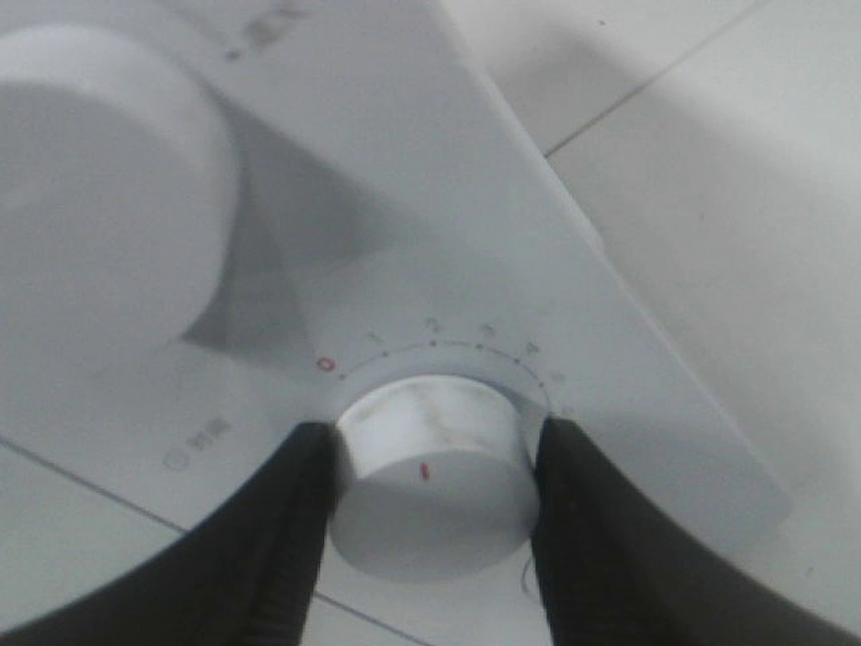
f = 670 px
Query: To grab the round button seen at (121, 174), do I steer left or right?
Result: left
Query: Does the robot need to move its hand up or down, as its camera sees things, to point at the round button seen at (121, 174)?
Result: up
